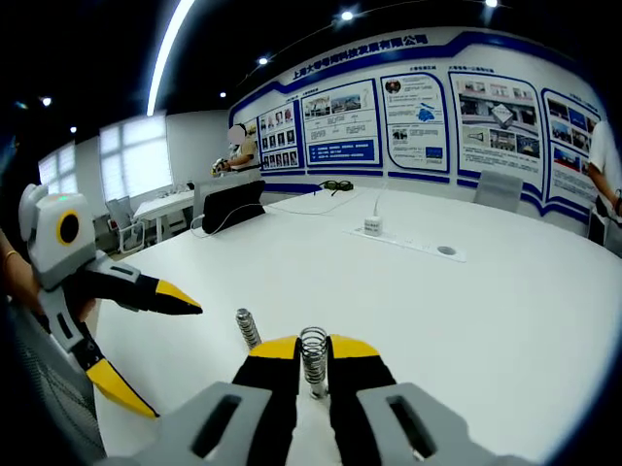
Prompt: Which one is more distant from the lens: the surface at [384, 321] or the surface at [311, 289]?
Response: surface at [311, 289]

Prompt: Judging from the image, how far is the surface at [384, 321] from the surface at [463, 117] in cm? Roughly is fine. Digits only.
Response: 207

Prompt: Nearer to camera: the surface at [463, 117], or the surface at [268, 73]?
Response: surface at [463, 117]

Prompt: which one is more distant the surface at [478, 308] or the surface at [225, 368]
Response: surface at [478, 308]

